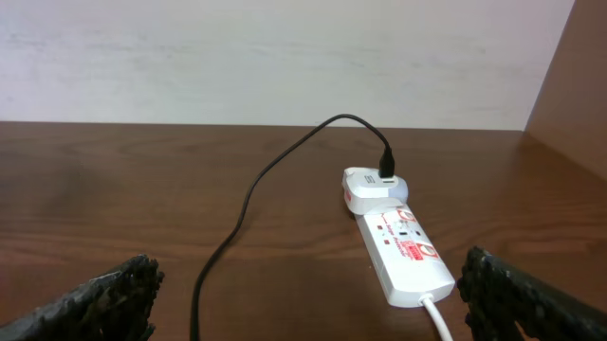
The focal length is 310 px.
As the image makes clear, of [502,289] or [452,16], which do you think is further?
[452,16]

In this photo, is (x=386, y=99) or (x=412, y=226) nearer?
(x=412, y=226)

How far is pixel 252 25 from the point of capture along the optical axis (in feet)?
1.712

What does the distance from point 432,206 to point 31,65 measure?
680 millimetres

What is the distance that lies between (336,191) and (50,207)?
1.169ft

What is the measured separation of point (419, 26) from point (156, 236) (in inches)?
21.31

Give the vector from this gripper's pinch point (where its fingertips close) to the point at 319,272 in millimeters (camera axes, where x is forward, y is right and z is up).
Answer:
(210, 19, -68)

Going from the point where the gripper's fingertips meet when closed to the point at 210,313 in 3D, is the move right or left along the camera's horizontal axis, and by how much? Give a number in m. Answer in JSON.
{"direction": "left", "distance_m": 0.077}

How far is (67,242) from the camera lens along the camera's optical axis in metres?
0.320

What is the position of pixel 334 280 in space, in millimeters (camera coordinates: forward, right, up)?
(298, 33, -109)

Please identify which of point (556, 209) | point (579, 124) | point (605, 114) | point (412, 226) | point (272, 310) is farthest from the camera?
point (579, 124)

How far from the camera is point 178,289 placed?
280 mm

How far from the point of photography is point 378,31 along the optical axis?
54.7cm

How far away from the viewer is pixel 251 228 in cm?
35.5

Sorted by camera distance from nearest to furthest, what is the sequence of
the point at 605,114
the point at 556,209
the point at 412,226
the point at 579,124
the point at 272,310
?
the point at 272,310 → the point at 412,226 → the point at 556,209 → the point at 605,114 → the point at 579,124

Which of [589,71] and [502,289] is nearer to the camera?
[502,289]

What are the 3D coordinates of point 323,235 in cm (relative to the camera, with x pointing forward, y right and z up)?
(35.1, 2.6, -7.6)

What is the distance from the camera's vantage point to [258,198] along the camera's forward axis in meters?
0.407

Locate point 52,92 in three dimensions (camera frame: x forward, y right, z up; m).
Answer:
(0.540, -0.440, 0.136)

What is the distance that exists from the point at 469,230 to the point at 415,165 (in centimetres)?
16.0

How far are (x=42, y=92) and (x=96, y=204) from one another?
31.6cm

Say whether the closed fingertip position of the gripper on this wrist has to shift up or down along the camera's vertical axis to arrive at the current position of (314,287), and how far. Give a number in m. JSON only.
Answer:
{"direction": "down", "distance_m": 0.077}

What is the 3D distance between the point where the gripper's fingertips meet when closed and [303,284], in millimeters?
211

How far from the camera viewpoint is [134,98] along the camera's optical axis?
1.840 ft

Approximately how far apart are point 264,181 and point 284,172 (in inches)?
1.48

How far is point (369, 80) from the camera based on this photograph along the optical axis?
0.590 m

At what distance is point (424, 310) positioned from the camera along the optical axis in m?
0.273
